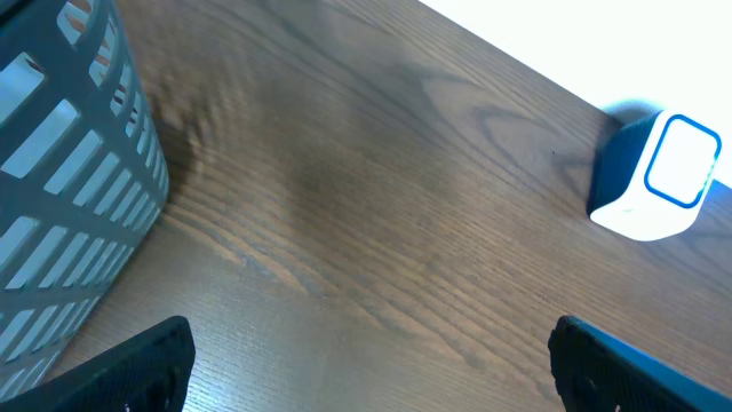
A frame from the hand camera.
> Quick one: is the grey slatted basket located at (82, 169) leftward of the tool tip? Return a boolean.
true
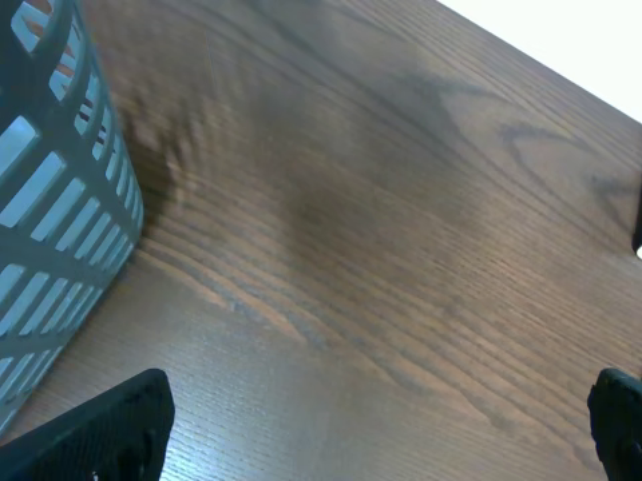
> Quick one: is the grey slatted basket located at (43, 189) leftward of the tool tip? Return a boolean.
true
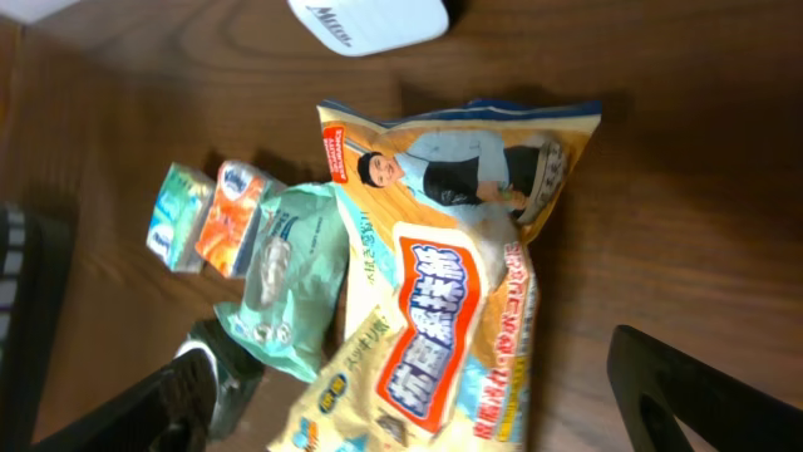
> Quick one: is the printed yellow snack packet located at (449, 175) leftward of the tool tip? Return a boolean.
false
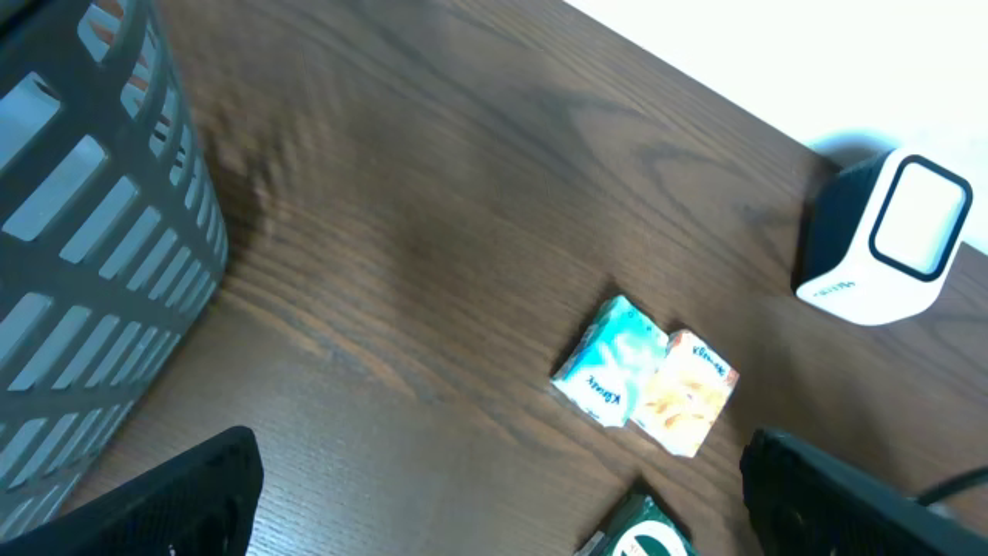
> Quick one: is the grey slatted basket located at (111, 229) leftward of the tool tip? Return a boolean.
true
